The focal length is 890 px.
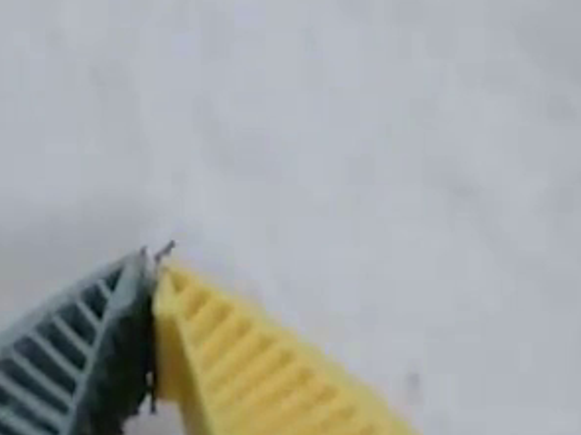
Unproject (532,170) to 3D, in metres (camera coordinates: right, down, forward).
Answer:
(0.036, -0.007, 0.138)

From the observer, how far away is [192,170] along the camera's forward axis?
14.2 cm

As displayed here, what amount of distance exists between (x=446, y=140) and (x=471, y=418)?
4.1cm

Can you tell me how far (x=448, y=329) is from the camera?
137mm

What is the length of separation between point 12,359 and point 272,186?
0.052 m

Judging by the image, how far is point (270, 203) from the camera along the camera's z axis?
5.52 inches

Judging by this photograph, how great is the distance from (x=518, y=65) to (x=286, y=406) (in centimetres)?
6.8

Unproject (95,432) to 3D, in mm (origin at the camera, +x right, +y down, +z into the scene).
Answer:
(-22, 24, 100)

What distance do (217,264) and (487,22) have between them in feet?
0.186

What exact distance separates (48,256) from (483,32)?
0.078 metres

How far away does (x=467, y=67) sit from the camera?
0.458 ft

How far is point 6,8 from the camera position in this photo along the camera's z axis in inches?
5.76

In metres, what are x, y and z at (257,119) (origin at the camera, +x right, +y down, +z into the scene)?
(-0.005, -0.016, 0.141)

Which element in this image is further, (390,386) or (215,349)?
(390,386)

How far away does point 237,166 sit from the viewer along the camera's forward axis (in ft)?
0.463

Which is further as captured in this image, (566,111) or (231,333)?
(566,111)

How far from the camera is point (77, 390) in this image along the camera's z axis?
0.332 ft

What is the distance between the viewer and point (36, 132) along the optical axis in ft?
0.473

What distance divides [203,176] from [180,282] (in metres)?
0.028

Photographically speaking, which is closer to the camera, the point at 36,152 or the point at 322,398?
the point at 322,398

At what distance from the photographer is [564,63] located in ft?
0.454
